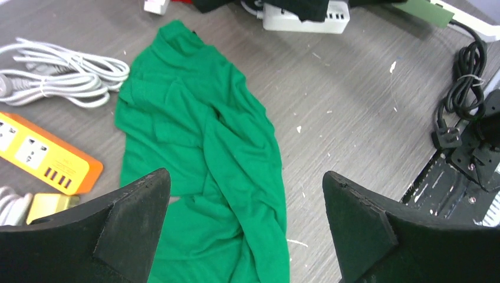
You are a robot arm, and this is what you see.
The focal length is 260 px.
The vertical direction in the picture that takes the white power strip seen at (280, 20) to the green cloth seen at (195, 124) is down.
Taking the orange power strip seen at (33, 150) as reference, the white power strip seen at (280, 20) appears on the right side in the photo.
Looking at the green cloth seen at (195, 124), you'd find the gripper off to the right in this shot.
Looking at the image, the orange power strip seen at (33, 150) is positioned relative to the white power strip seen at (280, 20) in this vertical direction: down.
